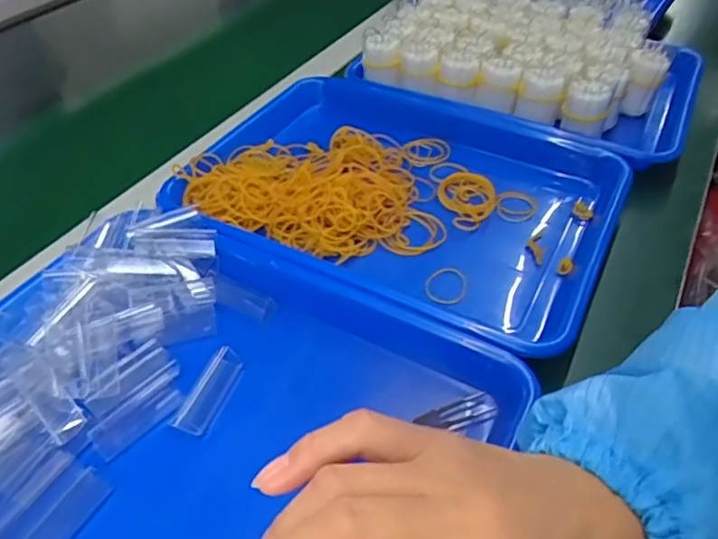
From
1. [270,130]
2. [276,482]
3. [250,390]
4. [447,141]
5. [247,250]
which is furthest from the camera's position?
[270,130]

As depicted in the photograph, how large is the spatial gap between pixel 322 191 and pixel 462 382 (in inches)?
7.39

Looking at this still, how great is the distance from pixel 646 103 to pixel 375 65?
0.271 metres

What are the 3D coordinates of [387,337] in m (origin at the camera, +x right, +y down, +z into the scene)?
(0.018, 0.044, 0.393)

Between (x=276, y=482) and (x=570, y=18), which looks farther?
(x=570, y=18)

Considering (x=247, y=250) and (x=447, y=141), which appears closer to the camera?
(x=247, y=250)

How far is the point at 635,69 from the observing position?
576mm

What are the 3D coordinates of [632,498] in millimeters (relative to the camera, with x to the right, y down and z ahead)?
(103, 86, 228)

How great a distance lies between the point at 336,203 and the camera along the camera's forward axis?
0.462m

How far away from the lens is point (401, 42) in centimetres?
58.9

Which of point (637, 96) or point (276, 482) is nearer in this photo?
point (276, 482)

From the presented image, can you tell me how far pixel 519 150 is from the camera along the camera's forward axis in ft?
1.773

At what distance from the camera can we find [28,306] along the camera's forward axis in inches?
15.03

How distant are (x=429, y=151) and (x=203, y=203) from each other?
0.702 ft

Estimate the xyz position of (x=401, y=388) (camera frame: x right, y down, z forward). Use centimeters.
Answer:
(2.7, 7.6, 38.6)

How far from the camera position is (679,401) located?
0.237 metres

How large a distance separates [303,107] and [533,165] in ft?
0.769

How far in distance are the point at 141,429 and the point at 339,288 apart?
0.147 meters

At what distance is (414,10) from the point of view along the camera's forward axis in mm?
636

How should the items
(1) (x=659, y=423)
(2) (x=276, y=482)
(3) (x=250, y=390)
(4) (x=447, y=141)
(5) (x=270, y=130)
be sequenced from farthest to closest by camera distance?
(5) (x=270, y=130), (4) (x=447, y=141), (3) (x=250, y=390), (1) (x=659, y=423), (2) (x=276, y=482)

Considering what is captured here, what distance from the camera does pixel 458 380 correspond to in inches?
14.94

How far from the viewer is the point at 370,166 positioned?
528mm

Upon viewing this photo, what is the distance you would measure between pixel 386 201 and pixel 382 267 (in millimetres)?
66
